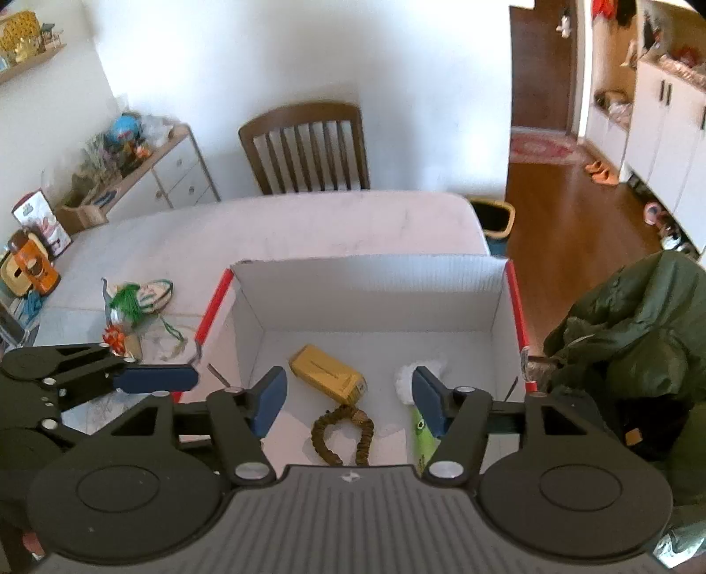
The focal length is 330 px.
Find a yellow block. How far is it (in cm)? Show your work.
Location: (312, 365)
Opposite edges: (296, 354), (361, 395)
Size in the image = sqrt((361 - 296)^2 + (395 - 354)^2) = 77 px
True size ≈ 7.8 cm
Distance from the camera = focal length * true size / size in the image = 330 * 7.8 / 77 = 33.4 cm
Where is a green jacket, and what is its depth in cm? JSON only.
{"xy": [613, 334], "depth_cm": 45.9}
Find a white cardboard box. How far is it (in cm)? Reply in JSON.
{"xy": [381, 313], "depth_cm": 35.0}
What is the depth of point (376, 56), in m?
0.91
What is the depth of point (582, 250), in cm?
138.3
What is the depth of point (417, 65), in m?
0.92
